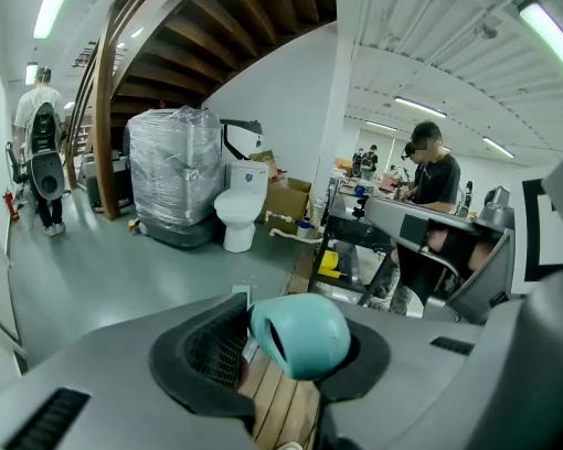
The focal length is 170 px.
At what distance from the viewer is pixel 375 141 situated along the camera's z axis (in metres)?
6.115

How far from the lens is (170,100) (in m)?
1.512

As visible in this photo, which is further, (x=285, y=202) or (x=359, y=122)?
(x=359, y=122)

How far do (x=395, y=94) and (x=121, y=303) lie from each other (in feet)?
18.983

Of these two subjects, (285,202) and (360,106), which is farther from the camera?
(360,106)

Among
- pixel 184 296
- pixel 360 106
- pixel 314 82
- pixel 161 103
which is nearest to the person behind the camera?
pixel 184 296

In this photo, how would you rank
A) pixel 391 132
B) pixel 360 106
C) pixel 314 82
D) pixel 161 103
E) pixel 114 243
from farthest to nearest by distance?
pixel 391 132 > pixel 360 106 > pixel 314 82 > pixel 161 103 > pixel 114 243

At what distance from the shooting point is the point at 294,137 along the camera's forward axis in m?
2.002

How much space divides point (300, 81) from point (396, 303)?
2656 millimetres

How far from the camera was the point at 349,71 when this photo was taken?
2030 mm

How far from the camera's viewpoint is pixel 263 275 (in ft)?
4.334

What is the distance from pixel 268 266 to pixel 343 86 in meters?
2.782

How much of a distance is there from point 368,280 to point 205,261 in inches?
70.77

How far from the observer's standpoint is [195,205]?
1236 millimetres

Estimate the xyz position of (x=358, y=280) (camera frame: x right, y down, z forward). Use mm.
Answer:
(643, 470, 1335)

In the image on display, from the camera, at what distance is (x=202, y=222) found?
4.459 feet

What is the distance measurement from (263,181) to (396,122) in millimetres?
6256

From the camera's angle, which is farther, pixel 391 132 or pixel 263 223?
pixel 391 132

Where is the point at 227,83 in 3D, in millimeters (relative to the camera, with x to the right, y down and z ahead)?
(-721, -2000, 1821)

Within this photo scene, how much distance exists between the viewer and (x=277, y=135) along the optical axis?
2.019m

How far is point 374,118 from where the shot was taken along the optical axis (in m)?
5.065

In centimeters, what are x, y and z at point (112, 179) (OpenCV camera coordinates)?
(-182.6, -46.9, 125.7)

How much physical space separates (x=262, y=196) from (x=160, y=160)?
2.984 feet
